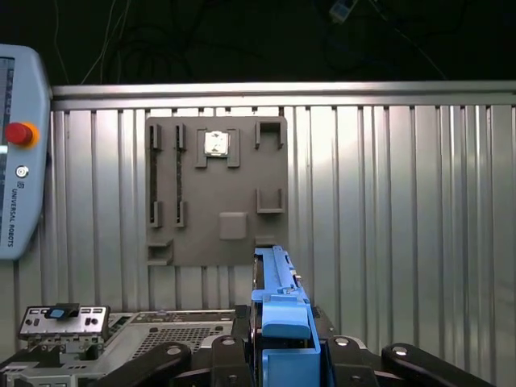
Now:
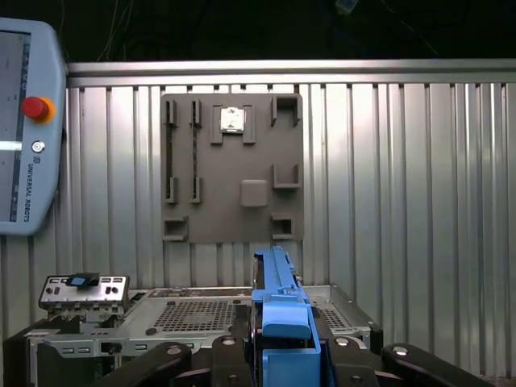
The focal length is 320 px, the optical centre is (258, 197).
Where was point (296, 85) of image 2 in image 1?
[281, 107]
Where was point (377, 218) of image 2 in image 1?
[362, 241]
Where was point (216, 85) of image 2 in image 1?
[201, 108]
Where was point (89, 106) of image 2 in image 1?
[73, 129]
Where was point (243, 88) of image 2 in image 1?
[228, 110]
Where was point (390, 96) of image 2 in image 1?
[375, 118]
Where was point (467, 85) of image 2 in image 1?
[452, 107]
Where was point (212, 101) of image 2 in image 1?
[196, 124]
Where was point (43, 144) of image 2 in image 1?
[27, 169]
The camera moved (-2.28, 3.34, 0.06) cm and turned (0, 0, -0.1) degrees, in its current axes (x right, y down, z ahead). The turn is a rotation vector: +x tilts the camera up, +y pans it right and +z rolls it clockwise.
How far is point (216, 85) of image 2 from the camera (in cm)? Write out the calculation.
In image 1: (201, 108)
Lens distortion: small
Corrected for the turn = (201, 108) rotated by (0, 0, 0.1) degrees = (201, 108)
Disparity in y = 108 - 85 = 23 px
Pixels from centre = 108 - 197 = -89 px
Depth = (focal length * move down - pixels from centre * move ahead) / disparity = (320 * 3.34 - (-89) * 0.06) / 23 = (1068.8 - (-5.34)) / 23 = 1074.14 / 23 = 46.7 cm
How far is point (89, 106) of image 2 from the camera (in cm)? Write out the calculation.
In image 1: (73, 129)
Lens distortion: small
Corrected for the turn = (73, 129) rotated by (0, 0, 0.1) degrees = (73, 129)
Disparity in y = 129 - 106 = 23 px
Pixels from centre = 129 - 197 = -68 px
Depth = (focal length * move down - pixels from centre * move ahead) / disparity = (320 * 3.34 - (-68) * 0.06) / 23 = (1068.8 - (-4.08)) / 23 = 1072.88 / 23 = 46.6 cm
